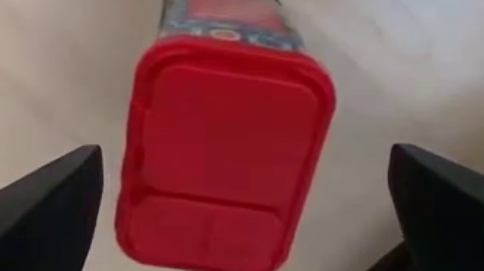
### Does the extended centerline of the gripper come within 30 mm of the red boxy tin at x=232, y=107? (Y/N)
Y.

